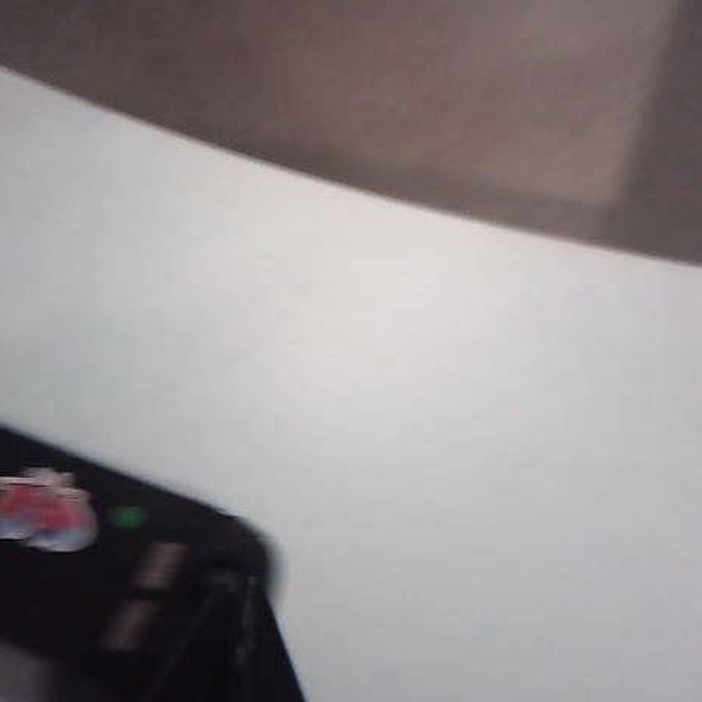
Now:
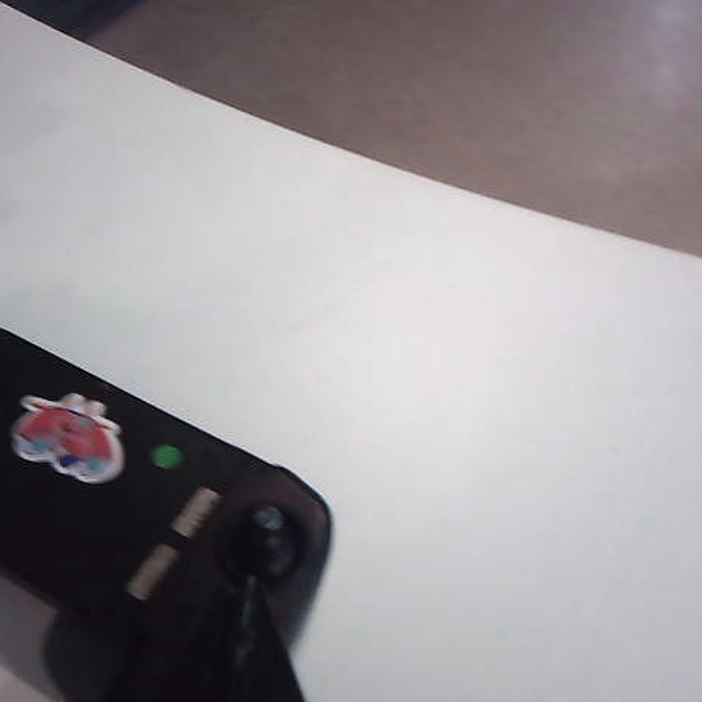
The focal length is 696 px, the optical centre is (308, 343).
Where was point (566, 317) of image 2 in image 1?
[469, 319]
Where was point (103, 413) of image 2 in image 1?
[73, 483]
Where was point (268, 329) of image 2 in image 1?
[204, 364]
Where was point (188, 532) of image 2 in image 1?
[162, 584]
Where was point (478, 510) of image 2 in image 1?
[403, 515]
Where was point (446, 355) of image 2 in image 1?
[367, 371]
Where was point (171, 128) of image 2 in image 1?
[80, 151]
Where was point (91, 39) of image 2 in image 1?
out of view
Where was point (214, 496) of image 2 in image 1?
[180, 549]
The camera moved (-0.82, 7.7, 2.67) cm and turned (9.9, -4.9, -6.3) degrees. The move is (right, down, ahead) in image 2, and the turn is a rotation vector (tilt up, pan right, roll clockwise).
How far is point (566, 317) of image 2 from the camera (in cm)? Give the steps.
Match in image 1: (469, 319)
Lens distortion: small
With the camera's turn undone = (469, 319) rotated by (-9.9, 4.9, 6.3) degrees = (530, 463)
Parallax in y = 463 - 317 = 146 px
Pixels from centre = 463 - 343 = 120 px
Depth = (focal length * move down - pixels from centre * move ahead) / parallax = (696 * 7.7 - 120 * 2.67) / 146 = (5359.2 - 320.4) / 146 = 5038.8 / 146 = 34.5 cm
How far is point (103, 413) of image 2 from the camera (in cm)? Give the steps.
Match in image 1: (73, 483)
Lens distortion: small
With the camera's turn undone = (73, 483) rotated by (-9.9, 4.9, 6.3) degrees = (107, 584)
Parallax in y = 584 - 413 = 171 px
Pixels from centre = 584 - 343 = 241 px
Depth = (focal length * move down - pixels from centre * move ahead) / parallax = (696 * 7.7 - 241 * 2.67) / 171 = (5359.2 - 643.47) / 171 = 4715.73 / 171 = 27.6 cm
